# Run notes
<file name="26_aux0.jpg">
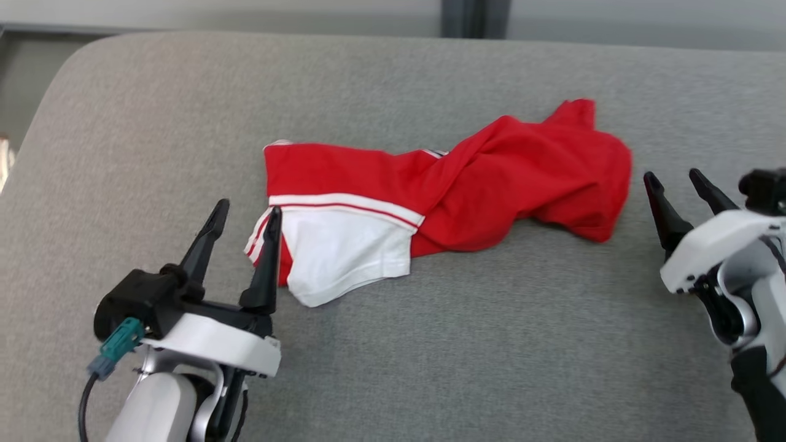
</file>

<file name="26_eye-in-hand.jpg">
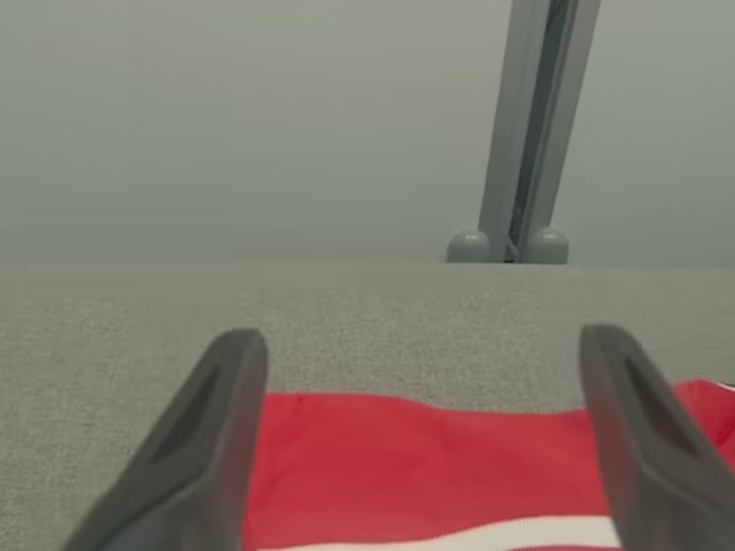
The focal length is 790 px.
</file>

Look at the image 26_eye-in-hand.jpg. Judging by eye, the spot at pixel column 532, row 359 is 34.9cm from the camera.
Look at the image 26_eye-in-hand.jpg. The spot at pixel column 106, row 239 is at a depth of 72.2cm.
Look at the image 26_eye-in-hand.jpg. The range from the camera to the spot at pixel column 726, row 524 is 7.0cm.
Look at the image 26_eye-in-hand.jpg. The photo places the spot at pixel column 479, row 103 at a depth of 66.6cm.
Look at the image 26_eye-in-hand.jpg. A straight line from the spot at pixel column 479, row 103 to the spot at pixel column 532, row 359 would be 36.7cm long.
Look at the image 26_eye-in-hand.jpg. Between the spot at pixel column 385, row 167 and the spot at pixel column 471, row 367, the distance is 38.1cm.
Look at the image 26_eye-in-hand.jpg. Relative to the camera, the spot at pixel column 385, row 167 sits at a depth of 69.5cm.
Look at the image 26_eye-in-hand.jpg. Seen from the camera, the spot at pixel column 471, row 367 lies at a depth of 33.9cm.
